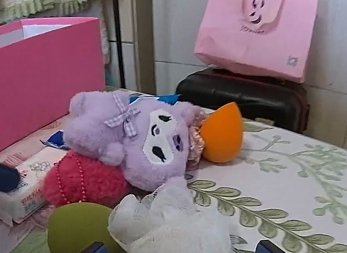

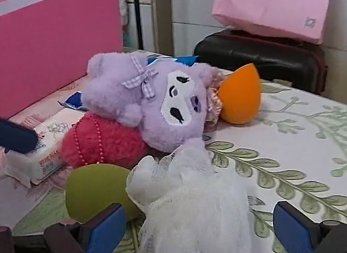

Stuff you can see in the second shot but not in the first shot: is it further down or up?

down

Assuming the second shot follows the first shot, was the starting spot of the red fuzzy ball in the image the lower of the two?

yes

